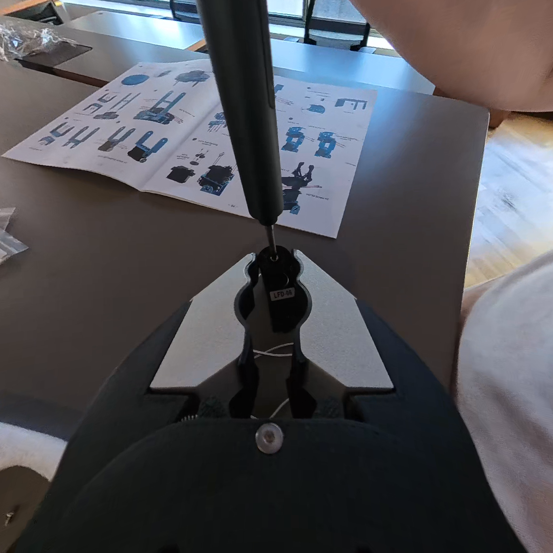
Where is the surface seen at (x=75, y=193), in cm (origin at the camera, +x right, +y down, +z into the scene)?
(-21.4, -8.9, 24.7)

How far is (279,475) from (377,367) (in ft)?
0.130

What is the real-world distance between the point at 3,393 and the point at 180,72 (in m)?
0.449

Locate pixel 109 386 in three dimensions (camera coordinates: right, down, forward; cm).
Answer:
(-4.6, 3.1, 6.4)

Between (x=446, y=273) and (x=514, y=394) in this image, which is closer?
(x=514, y=394)

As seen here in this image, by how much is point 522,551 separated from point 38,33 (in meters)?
0.877

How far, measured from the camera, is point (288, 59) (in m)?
1.367

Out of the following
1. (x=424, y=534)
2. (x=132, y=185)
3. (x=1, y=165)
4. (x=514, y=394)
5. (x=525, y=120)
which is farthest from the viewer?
(x=525, y=120)

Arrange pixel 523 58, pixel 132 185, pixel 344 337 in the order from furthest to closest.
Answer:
pixel 132 185 > pixel 523 58 > pixel 344 337

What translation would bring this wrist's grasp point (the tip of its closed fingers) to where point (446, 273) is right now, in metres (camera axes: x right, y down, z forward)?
(0.137, 0.012, 0.034)

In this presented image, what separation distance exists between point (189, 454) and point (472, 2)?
0.918 ft

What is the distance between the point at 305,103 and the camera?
1.071 feet

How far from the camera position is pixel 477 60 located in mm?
165

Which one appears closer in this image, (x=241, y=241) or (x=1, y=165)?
(x=241, y=241)

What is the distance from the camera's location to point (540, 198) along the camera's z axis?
1.644 m

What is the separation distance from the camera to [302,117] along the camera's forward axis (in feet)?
1.013

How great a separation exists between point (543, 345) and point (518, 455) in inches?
2.34

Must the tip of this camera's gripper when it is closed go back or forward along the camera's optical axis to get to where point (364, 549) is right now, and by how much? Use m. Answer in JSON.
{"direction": "back", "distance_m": 0.116}

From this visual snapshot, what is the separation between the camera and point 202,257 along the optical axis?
201mm

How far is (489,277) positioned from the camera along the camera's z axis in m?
1.348

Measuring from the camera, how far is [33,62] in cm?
42.7

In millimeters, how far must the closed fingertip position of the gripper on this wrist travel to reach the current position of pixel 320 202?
107

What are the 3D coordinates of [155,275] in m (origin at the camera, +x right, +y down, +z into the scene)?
(-0.101, -0.001, 0.194)

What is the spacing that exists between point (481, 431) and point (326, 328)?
122 mm

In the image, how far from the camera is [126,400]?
2.41 inches

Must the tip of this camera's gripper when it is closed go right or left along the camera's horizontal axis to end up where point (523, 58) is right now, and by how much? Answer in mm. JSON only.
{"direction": "right", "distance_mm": 163}

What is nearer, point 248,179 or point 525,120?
point 248,179
